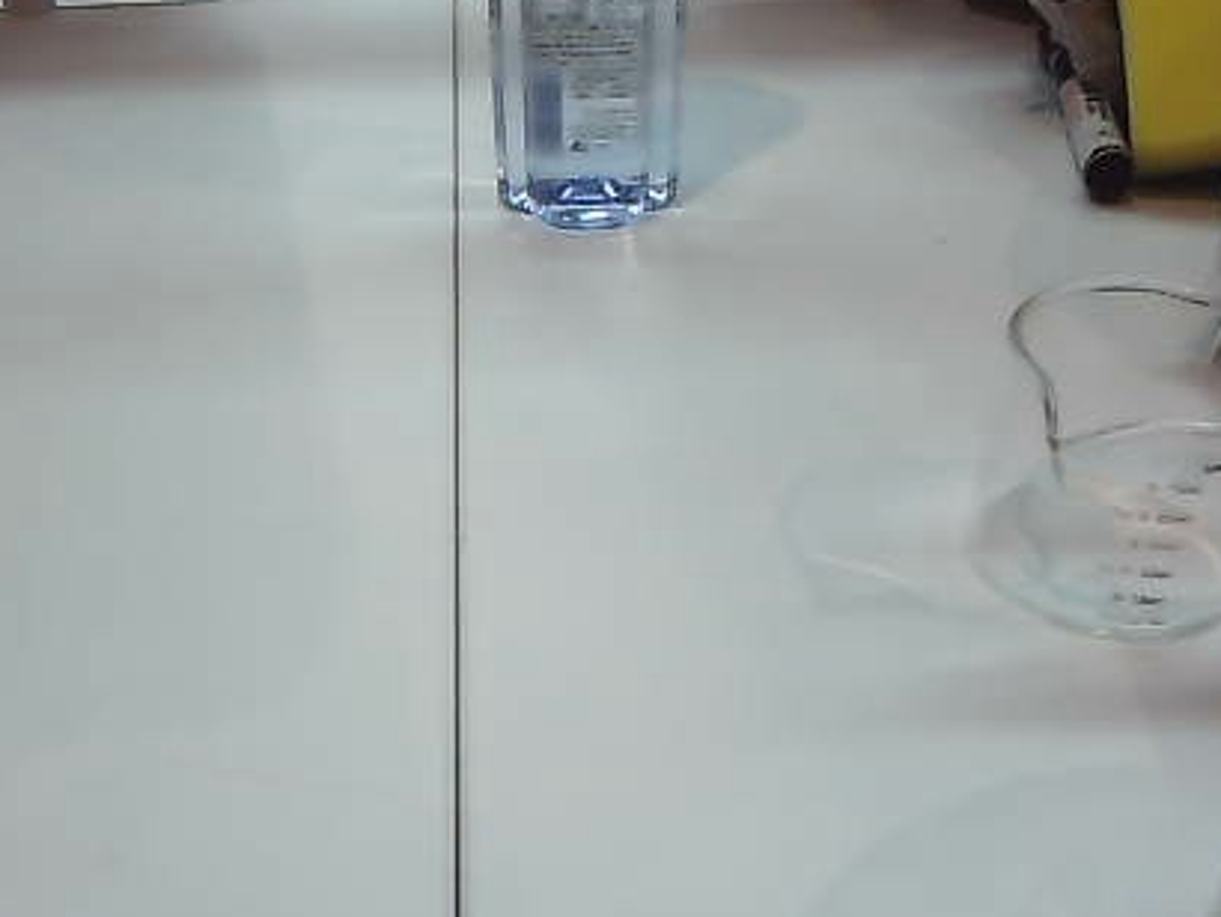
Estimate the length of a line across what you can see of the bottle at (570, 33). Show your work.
Real span: about 5.9 cm
Opposite edges: (493, 35), (681, 31)
Span in the image = sqrt((681 - 493)^2 + (35 - 31)^2) = 188 px
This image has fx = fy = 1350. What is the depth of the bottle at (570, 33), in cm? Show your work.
Distance = focal length * real span / span in the image = 1350 * 5.9 / 188 = 42.4 cm
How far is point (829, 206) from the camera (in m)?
0.457
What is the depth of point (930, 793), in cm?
25.7
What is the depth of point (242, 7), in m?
0.639
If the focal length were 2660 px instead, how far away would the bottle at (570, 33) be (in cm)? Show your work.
Distance = focal length * real span / span in the image = 2660 * 5.9 / 188 = 83.5 cm
